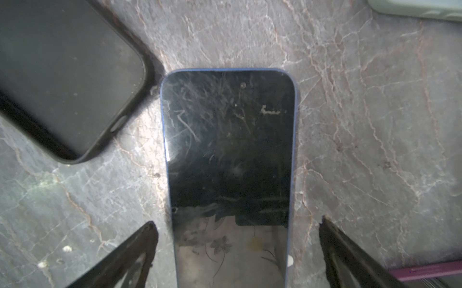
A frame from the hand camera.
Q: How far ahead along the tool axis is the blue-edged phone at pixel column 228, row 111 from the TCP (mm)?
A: 22mm
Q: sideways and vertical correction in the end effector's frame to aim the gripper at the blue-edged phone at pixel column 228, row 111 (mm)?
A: 3mm left and 60mm up
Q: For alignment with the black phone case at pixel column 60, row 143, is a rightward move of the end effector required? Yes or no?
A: No
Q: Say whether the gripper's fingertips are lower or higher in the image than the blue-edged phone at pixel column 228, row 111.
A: Lower
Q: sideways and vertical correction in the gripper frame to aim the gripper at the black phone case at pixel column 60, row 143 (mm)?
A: 102mm left and 42mm up
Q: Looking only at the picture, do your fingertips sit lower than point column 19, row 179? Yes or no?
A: Yes
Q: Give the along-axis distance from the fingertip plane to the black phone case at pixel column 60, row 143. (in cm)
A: 2cm
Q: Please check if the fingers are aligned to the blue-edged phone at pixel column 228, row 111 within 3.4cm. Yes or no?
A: No
